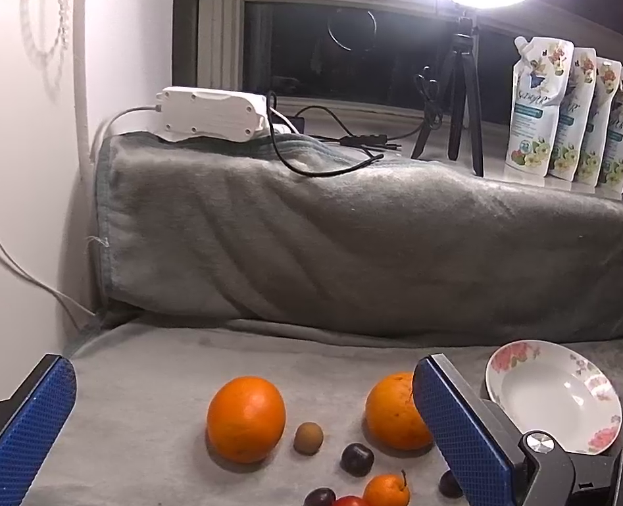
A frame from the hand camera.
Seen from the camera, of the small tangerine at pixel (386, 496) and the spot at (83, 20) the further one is the spot at (83, 20).
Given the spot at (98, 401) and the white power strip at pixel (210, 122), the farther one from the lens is the white power strip at pixel (210, 122).
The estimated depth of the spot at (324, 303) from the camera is 444 mm.
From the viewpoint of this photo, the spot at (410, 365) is 433 mm away.
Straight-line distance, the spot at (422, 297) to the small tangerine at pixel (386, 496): 228 mm.
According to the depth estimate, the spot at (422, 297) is 433 mm from the camera.
